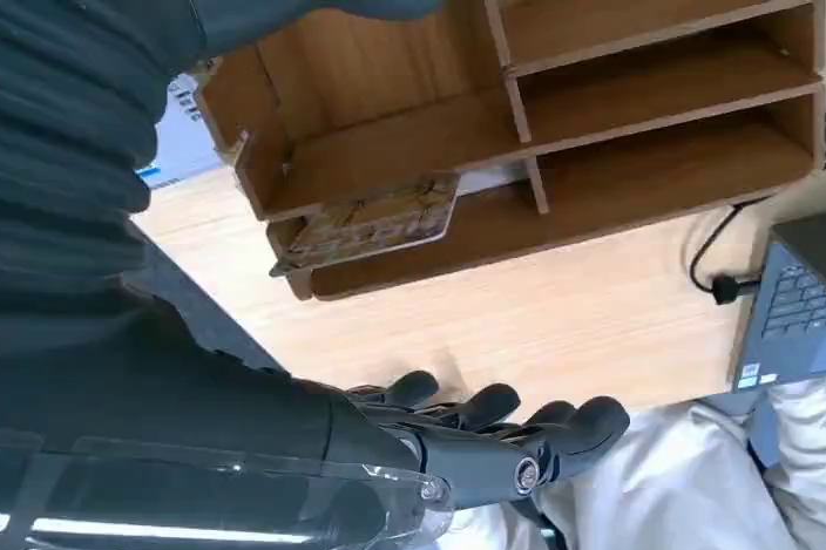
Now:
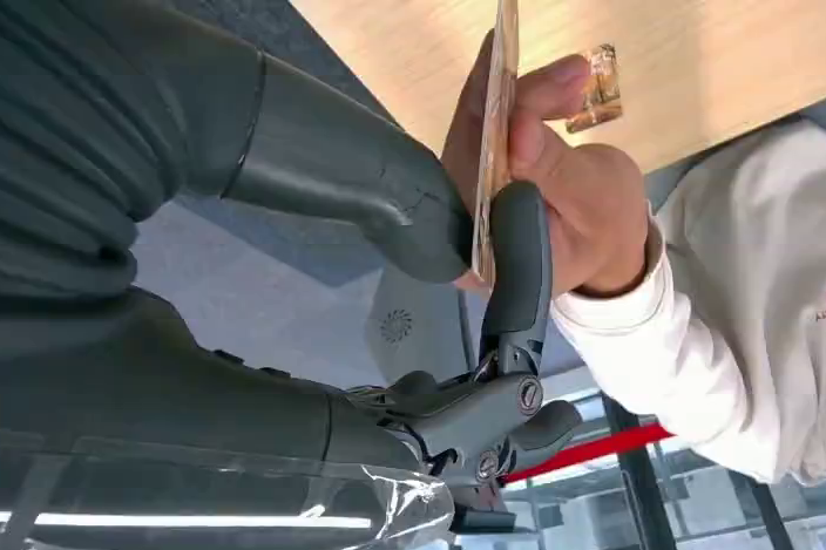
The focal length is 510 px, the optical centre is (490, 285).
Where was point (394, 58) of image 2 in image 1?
[297, 336]
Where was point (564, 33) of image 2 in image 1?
[452, 339]
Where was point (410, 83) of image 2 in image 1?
[309, 353]
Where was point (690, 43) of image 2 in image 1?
[562, 357]
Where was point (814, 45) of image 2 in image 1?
[666, 369]
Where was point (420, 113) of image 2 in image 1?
[315, 373]
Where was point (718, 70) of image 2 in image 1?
[587, 376]
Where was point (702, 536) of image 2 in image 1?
out of view
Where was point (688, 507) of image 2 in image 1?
out of view
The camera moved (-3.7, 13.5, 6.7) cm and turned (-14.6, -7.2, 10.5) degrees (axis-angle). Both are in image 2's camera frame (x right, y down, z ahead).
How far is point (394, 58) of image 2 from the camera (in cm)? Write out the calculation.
Match in image 1: (297, 336)
Lens distortion: small
Corrected for the turn = (297, 336) rotated by (14.6, 7.2, -10.5) degrees = (368, 234)
Shift in y = 234 - 58 = 176 px
Pixels from centre = 234 - 285 = -51 px
Depth = (focal length × move down - pixels from centre × move ahead) / shift = (510 × 13.5 - (-51) × 6.7) / 176 = (6885 - (-341.7)) / 176 = 7226.7 / 176 = 41.1 cm
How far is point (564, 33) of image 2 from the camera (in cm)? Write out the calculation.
Match in image 1: (452, 339)
Lens distortion: small
Corrected for the turn = (452, 339) rotated by (14.6, 7.2, -10.5) degrees = (515, 209)
Shift in y = 209 - 33 = 176 px
Pixels from centre = 209 - 285 = -76 px
Depth = (focal length × move down - pixels from centre × move ahead) / shift = (510 × 13.5 - (-76) × 6.7) / 176 = (6885 - (-509.2)) / 176 = 7394.2 / 176 = 42.0 cm
